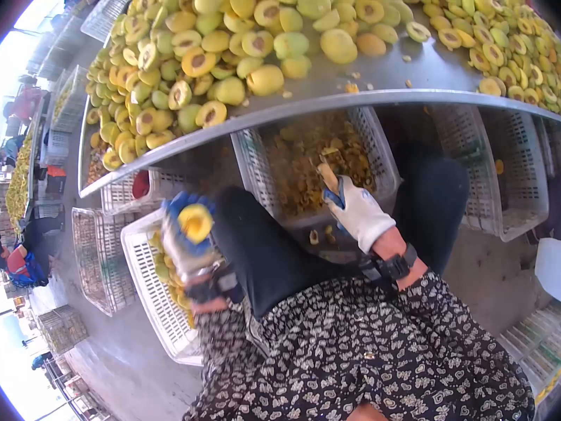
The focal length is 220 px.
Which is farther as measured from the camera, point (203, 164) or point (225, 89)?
point (203, 164)

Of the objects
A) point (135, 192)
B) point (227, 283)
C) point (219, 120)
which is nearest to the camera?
point (227, 283)

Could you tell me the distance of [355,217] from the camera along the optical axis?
1.011ft

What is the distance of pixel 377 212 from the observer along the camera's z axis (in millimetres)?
307

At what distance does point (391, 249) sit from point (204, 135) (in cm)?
35.9

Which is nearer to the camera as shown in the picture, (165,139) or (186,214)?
(186,214)

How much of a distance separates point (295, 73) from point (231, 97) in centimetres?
12.8

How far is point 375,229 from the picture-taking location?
29.2 cm

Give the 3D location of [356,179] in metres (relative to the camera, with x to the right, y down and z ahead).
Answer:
(0.236, -0.096, 0.639)

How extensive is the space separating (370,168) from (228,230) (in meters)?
0.474

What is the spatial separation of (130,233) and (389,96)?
844mm

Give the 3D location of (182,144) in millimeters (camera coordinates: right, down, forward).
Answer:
(-182, -123, 361)

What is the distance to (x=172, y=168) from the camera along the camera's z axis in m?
0.713

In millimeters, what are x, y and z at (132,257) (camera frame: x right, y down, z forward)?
(-528, 161, 627)

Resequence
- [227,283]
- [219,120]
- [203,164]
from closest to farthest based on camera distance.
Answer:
[227,283], [219,120], [203,164]

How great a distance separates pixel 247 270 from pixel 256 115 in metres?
0.290

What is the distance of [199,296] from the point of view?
0.314 m

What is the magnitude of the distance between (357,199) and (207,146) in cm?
68.5

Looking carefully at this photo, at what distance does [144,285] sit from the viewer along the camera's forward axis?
63.0 cm

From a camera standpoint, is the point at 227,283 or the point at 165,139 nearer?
the point at 227,283

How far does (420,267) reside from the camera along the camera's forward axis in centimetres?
27.1

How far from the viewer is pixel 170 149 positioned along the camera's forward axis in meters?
0.369

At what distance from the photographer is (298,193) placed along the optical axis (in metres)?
0.707
